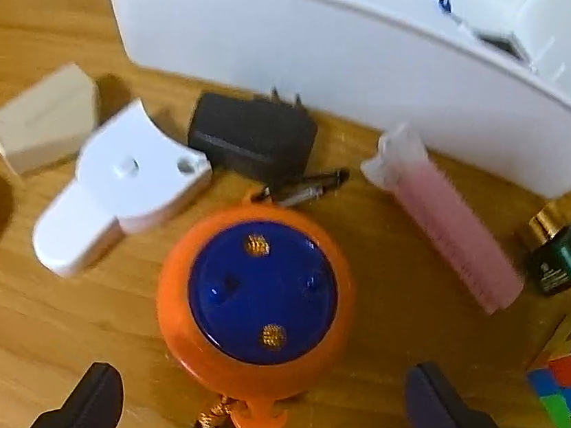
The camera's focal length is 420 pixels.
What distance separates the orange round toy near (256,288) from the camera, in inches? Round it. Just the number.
6

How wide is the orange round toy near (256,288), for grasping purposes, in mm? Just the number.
71

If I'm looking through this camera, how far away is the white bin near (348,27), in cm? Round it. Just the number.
16

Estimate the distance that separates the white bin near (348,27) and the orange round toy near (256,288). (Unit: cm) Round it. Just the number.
12

